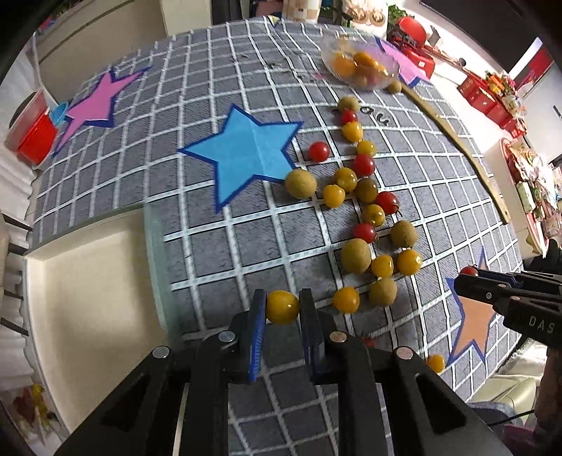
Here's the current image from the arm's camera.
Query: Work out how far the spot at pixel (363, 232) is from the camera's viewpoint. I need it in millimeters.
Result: Roughly 167 mm from the viewpoint.
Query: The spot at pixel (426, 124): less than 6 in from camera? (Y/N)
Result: N
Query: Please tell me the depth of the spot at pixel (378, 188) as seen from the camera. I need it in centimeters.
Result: The spot at pixel (378, 188) sits about 19.6 cm away.
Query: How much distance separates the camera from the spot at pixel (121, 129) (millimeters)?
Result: I'd say 190 mm.
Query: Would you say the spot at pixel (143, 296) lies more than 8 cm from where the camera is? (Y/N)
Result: Y
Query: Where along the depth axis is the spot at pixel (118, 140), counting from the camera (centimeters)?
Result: 18.6 cm.
